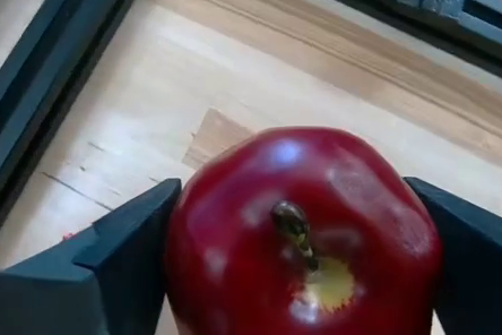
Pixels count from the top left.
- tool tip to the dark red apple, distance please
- 3.9 cm.
